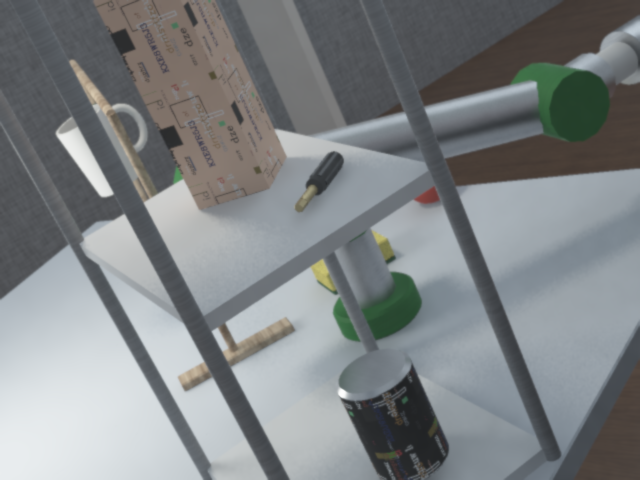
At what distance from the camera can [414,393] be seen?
99.3 cm

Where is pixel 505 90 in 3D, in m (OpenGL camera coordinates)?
(0.211, 0.170, -1.248)

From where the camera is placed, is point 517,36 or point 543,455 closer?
point 543,455

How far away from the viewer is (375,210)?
860 mm

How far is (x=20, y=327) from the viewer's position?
1.82m

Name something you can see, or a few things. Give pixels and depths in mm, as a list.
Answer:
- can [393,415]: 984 mm

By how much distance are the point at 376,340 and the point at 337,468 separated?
248mm

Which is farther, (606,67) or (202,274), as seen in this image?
(606,67)

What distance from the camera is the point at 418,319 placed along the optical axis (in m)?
1.31

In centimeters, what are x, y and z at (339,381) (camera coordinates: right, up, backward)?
(1.8, -13.0, -101.3)

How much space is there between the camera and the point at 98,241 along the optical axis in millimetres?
1054

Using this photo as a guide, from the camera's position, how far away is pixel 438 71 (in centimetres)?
451.0

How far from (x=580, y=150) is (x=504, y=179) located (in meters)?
0.24

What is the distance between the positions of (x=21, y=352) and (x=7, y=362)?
0.03 metres

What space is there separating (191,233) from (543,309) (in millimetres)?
447

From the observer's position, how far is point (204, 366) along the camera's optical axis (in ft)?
4.60

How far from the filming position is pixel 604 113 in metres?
1.25

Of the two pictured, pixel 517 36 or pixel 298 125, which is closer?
pixel 298 125
